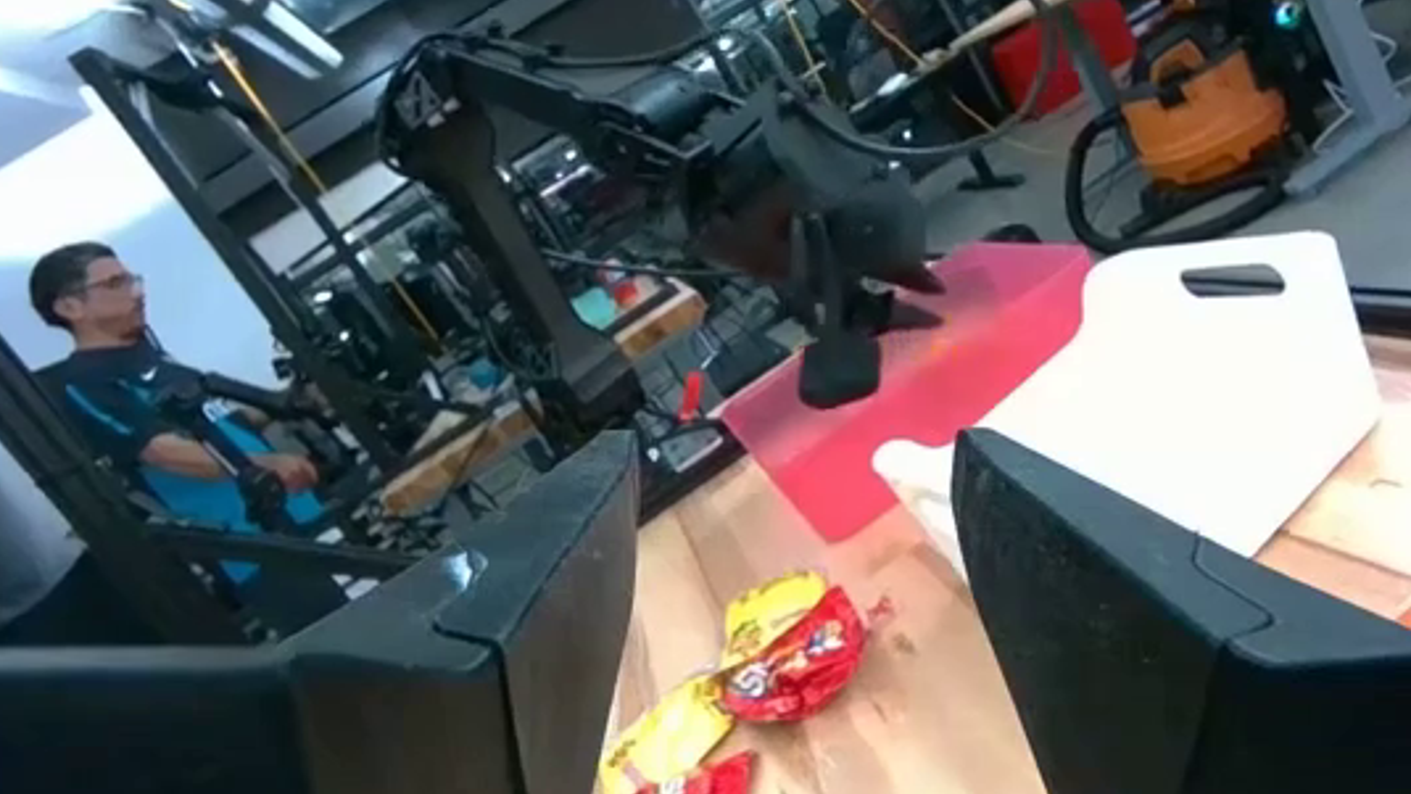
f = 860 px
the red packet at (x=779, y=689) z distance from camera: 41.0 cm
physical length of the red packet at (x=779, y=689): 7.5 cm
